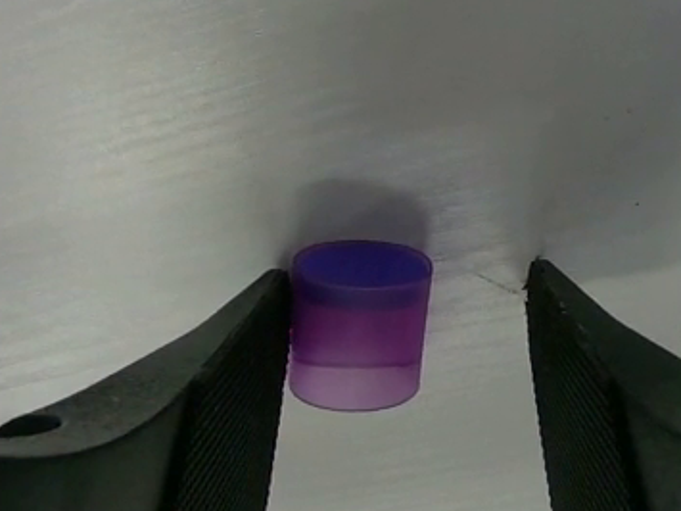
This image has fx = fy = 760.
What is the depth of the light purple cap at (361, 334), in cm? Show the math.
True size ~ 3.2 cm
Opposite edges: (361, 241), (361, 410)
Size in pixels = 410 - 241 = 169 px
Distance = focal length * true size / size in pixels = 760 * 3.2 / 169 = 14.4 cm
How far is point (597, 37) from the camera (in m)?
0.124
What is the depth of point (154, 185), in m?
0.138
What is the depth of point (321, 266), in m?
0.139
